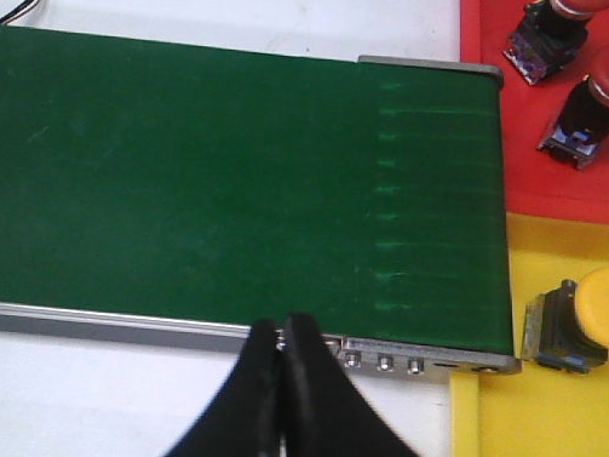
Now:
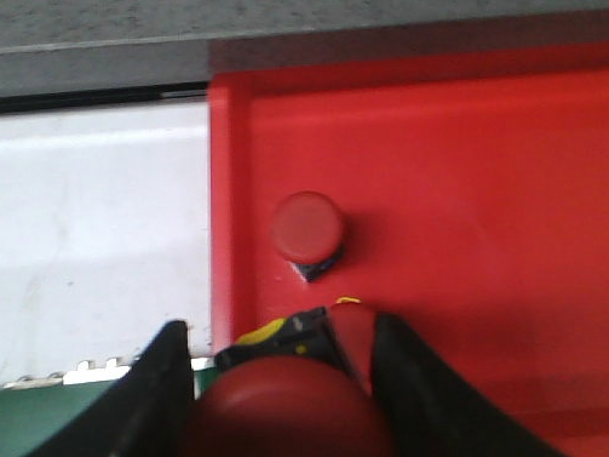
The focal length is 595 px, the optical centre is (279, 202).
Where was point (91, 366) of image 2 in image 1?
hidden
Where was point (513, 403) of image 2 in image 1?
out of view
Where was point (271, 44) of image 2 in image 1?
out of view
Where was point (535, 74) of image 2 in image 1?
out of view
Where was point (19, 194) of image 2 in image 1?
out of view
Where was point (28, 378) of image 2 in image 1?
hidden
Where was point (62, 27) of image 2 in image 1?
out of view
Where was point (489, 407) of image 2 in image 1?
on the gripper
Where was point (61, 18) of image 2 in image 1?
out of view
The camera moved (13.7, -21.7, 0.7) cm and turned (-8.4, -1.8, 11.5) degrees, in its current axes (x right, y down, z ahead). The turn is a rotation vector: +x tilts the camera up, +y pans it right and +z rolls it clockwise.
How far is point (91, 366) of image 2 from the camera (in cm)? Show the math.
In image 1: hidden, so can't triangulate
Depth ≈ 36.7 cm
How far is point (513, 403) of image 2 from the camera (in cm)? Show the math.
In image 1: out of view, so can't triangulate
Depth ≈ 34.3 cm
